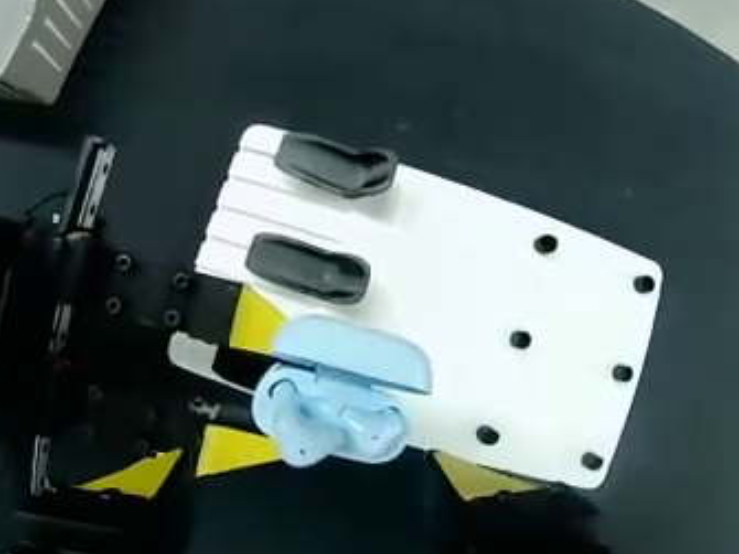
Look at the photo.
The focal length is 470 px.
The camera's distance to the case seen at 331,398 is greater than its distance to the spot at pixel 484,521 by 5 cm.
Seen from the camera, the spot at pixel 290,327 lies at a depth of 13 cm.
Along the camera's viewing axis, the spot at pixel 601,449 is 27 cm out.
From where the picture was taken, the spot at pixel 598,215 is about 29 cm away.
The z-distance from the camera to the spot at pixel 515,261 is 28 cm.
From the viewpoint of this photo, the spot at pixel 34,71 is 24 cm away.
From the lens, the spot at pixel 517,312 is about 27 cm away.
